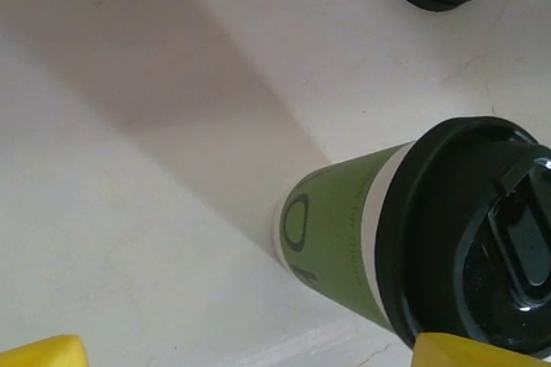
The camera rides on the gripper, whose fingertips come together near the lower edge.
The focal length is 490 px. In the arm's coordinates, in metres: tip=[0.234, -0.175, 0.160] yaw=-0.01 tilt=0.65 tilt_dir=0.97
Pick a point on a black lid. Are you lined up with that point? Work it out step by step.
Black lid: pixel (486, 244)
Going straight down, the gripper lands at: (127, 277)
Gap right in the image ≈ 0.082 m
Gap up in the image ≈ 0.018 m
Image right, in the arm's axes = (cos(yaw), sin(yaw)) = (cos(-0.01), sin(-0.01)) = (1.000, -0.010)
Image up, in the arm's axes = (-sin(yaw), cos(yaw)) = (0.010, 1.000)
Move = gap right × image right + gap up × image up = 0.082 × (1.000, -0.010) + 0.018 × (0.010, 1.000) = (0.082, 0.017) m
Target = tip + move = (0.234, -0.175) + (0.082, 0.017) = (0.316, -0.158) m
Distance to move = √(0.082² + 0.017²) = 0.084 m
Lined up (within 0.02 m)? 0.084 ≥ 0.02, so no
